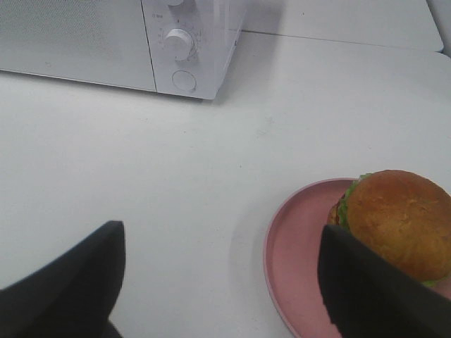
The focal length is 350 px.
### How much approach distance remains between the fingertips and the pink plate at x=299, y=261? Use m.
~0.201 metres

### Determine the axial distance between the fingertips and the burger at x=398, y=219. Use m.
~0.140 metres

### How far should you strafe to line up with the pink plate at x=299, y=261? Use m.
0.081 metres to the right

